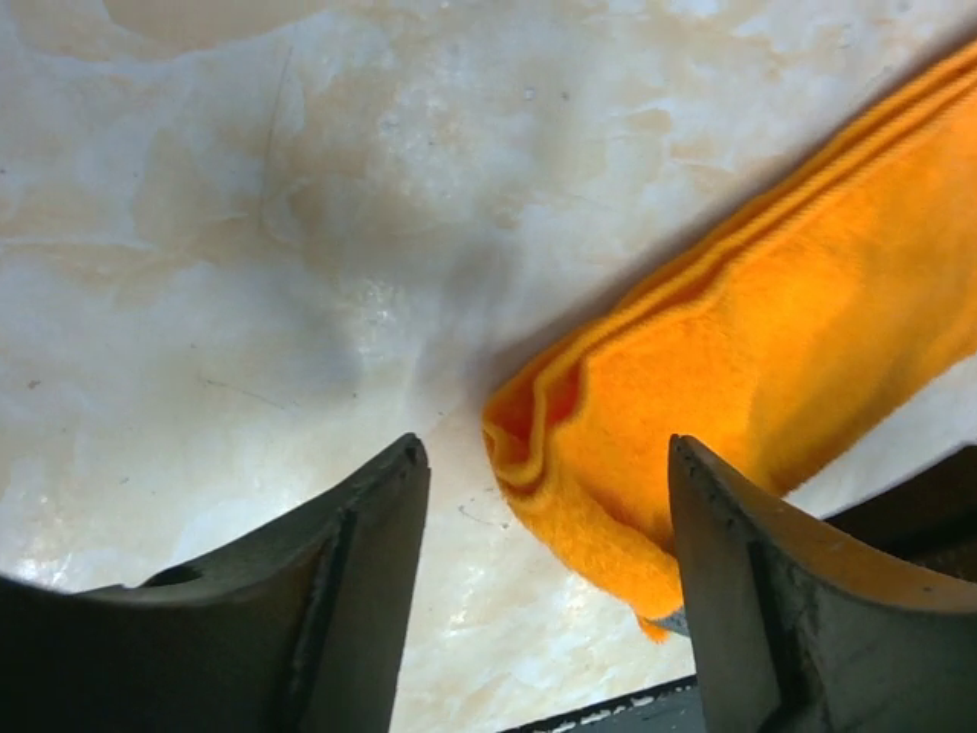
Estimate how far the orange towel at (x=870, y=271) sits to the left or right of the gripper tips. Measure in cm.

11 centimeters to the right.

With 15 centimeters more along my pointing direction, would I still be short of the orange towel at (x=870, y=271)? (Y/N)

N.

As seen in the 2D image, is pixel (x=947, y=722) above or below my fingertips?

Below.

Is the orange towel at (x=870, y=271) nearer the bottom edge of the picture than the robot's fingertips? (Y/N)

N.

